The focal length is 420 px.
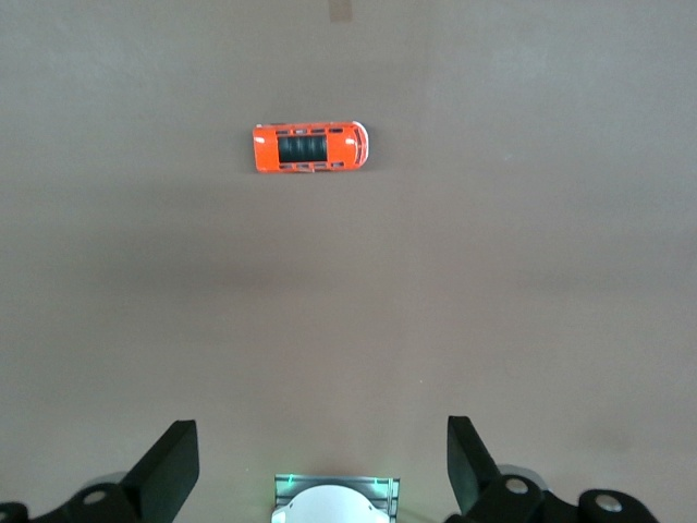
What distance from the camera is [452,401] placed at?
1.992 ft

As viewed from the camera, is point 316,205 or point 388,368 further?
point 388,368

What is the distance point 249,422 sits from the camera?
24.52 inches

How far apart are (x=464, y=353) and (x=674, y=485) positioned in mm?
425

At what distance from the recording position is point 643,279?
21.20 inches

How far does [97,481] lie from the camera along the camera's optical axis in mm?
666

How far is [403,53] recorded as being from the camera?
0.451 meters

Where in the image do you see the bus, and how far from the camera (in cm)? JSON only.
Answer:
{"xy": [303, 148], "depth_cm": 43.6}

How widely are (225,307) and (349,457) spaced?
30.1 cm

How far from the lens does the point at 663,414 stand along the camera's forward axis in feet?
2.007

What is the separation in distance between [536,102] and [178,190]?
42.5cm

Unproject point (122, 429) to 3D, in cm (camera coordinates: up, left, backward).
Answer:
(-24.6, 34.5, -62.9)

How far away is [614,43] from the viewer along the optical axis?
445 millimetres

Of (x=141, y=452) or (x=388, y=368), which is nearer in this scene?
(x=388, y=368)

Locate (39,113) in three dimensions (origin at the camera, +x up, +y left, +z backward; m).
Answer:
(0.173, 0.354, -0.474)

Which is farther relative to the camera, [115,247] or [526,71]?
[115,247]

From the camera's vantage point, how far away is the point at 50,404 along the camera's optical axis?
61.3 cm

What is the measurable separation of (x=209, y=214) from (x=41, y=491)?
0.558 meters
